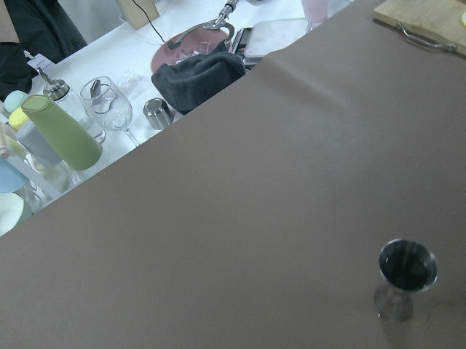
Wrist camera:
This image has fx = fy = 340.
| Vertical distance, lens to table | 0.431 meters |
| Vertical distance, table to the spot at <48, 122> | 0.103 meters |
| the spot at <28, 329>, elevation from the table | 0.000 meters |
